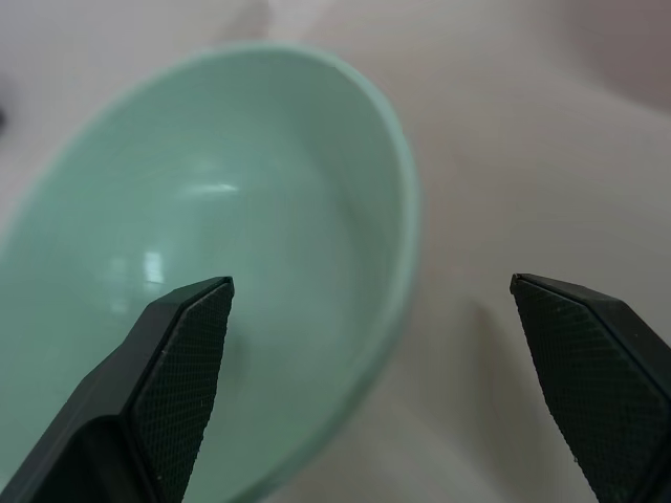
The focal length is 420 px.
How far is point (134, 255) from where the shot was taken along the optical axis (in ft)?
0.55

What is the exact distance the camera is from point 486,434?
0.10m

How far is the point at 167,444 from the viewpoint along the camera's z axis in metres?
0.07

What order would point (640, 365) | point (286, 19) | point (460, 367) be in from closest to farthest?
1. point (640, 365)
2. point (460, 367)
3. point (286, 19)

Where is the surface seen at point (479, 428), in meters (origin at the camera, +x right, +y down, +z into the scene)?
(0.036, 0.044, 0.104)

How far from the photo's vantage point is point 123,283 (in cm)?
16.4

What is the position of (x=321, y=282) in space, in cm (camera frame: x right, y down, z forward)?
(-0.5, 0.9, 13.5)

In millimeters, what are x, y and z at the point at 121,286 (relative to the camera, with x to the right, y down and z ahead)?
(-85, 13, 163)

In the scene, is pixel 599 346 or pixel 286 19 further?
pixel 286 19

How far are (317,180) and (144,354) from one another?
97 mm

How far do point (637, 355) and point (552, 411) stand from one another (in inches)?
1.08

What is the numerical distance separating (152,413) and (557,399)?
7.6 cm

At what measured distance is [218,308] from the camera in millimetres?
95

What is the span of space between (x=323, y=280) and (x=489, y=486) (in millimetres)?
72

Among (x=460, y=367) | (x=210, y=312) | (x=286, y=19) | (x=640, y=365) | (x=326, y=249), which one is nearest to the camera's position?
(x=640, y=365)

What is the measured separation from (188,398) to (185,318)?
0.047 ft

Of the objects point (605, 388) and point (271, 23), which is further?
point (271, 23)

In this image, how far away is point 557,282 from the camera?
92 mm

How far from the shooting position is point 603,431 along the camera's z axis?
2.73 inches

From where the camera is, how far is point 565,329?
0.264 ft

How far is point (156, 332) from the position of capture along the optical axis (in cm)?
7.0

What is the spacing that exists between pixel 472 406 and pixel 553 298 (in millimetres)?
37

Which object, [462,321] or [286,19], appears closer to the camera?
[462,321]
